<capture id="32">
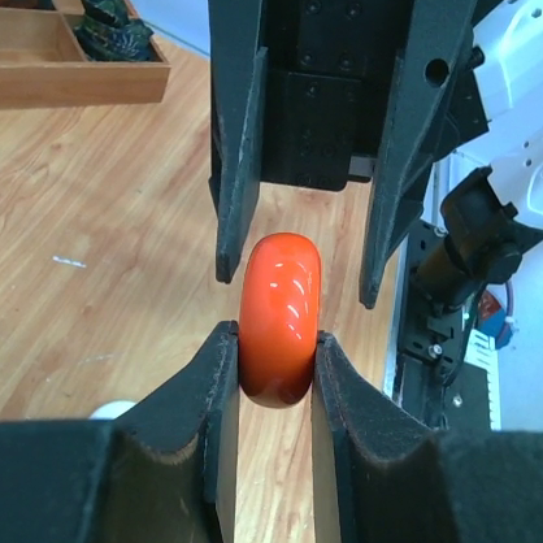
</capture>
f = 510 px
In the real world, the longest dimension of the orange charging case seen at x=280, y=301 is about 4.5 cm.
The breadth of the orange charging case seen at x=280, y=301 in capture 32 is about 1.9 cm.
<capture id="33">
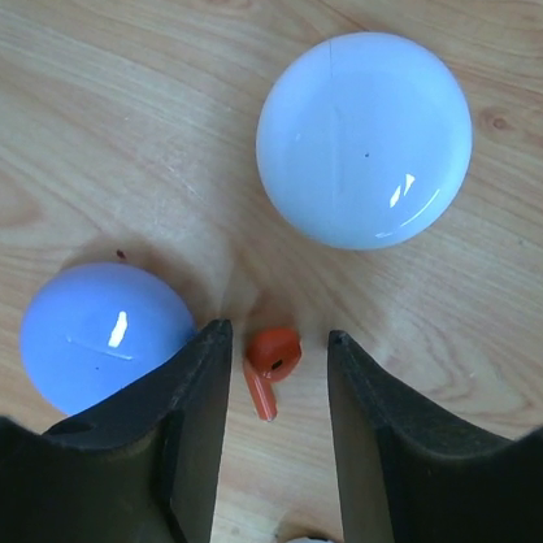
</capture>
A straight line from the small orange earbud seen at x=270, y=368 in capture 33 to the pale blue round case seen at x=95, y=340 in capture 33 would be 5.0 cm long.
